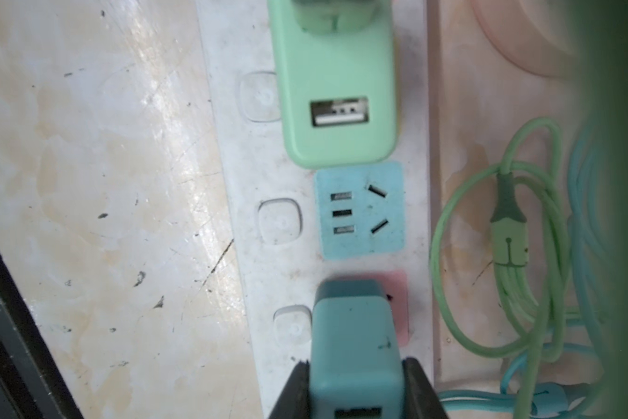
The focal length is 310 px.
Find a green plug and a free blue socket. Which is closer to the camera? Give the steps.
Green plug: at (335, 76), depth ~ 6.2 cm
Free blue socket: at (361, 211), depth ~ 12.2 cm
Depths: 6.2 < 12.2
Closer: green plug
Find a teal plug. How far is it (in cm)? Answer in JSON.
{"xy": [354, 334], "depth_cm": 8.9}
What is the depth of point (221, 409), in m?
0.168
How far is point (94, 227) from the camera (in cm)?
14.1
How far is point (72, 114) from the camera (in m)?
0.130
